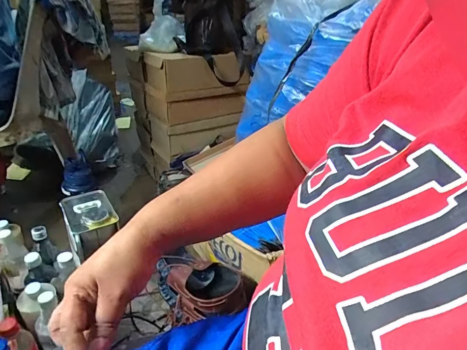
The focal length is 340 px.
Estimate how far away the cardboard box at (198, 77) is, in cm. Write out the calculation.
Edge pixels: (144, 77), (249, 77)
True span ~ 34.5 cm
Apparent span = 249 - 144 = 105 px
Depth = focal length * true span / apparent span = 340 * 34.5 / 105 = 111.7 cm
